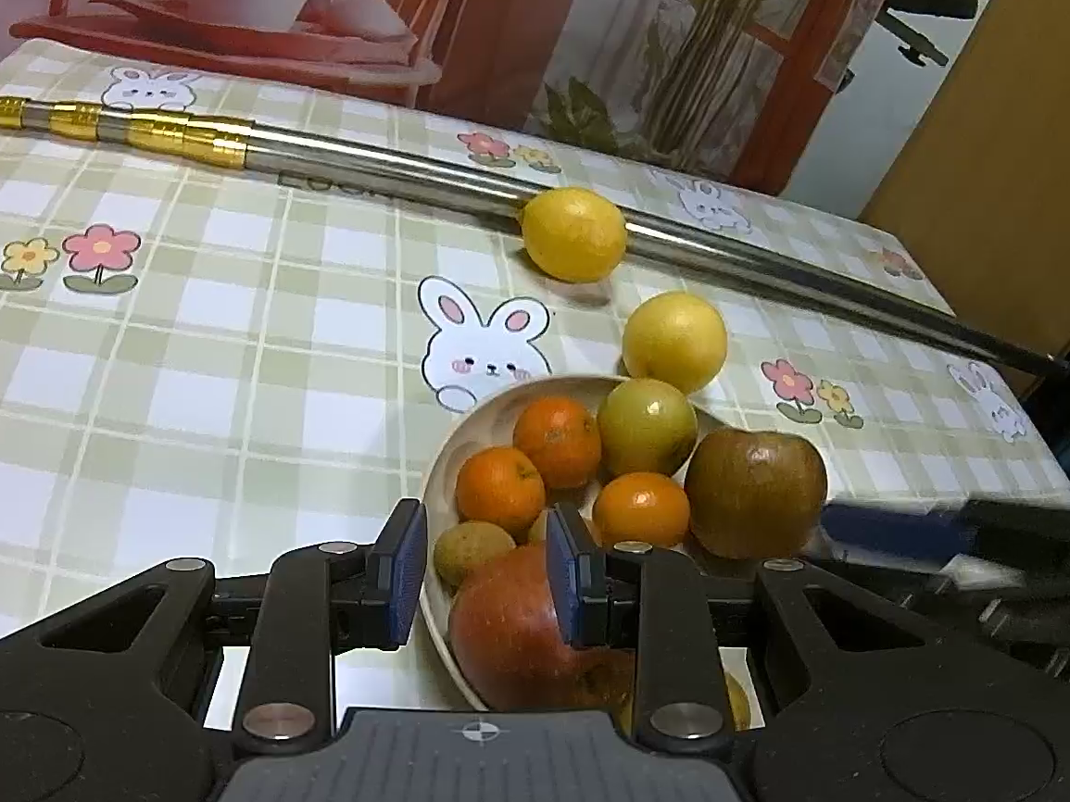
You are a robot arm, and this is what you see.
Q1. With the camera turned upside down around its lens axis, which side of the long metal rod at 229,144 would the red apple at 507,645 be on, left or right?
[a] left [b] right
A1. [a] left

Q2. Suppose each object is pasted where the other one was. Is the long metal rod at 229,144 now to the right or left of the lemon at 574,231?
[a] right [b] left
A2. [a] right

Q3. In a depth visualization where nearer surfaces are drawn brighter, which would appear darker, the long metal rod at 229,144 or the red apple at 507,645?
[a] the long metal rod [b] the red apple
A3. [a] the long metal rod

